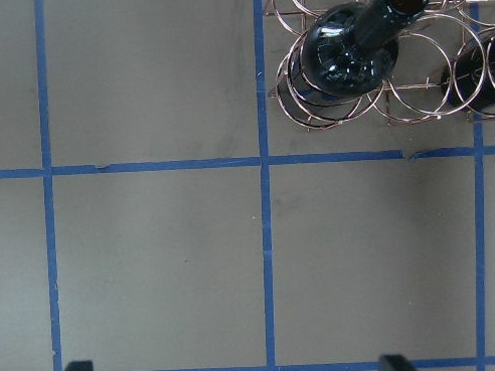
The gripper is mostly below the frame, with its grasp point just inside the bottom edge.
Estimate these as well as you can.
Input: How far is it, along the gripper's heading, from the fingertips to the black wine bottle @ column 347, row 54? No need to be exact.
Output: 8 in
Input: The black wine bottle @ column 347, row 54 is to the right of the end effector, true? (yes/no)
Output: yes
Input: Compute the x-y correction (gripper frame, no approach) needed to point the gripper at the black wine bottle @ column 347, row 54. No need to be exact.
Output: 4 in to the right / 6 in up
